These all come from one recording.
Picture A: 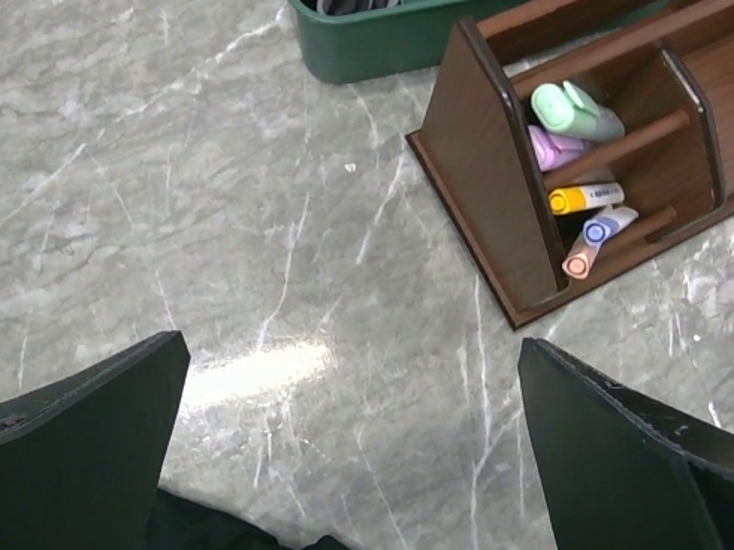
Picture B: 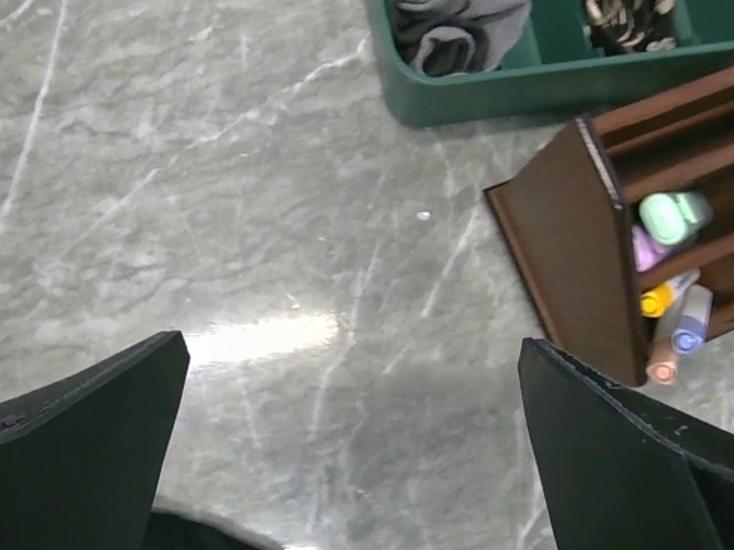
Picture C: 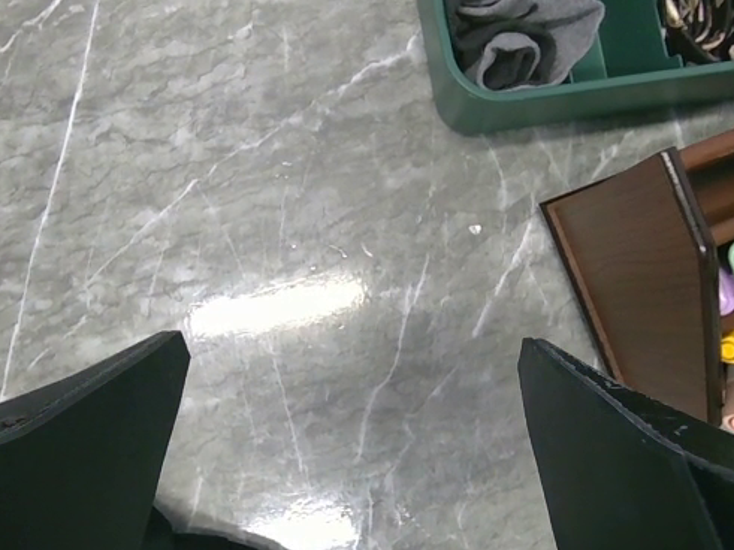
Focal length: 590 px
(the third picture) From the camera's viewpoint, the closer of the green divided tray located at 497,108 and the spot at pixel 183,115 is the green divided tray located at 497,108.
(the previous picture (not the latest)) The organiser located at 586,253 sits 29 cm from the camera.
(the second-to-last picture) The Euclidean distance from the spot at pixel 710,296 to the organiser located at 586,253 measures 12 cm.
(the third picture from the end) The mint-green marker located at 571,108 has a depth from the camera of 26 cm.
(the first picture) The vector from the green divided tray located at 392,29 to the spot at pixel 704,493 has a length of 33 cm.
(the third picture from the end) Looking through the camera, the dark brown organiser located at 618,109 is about 34 cm away.
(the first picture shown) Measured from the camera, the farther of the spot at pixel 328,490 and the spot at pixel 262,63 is the spot at pixel 262,63.
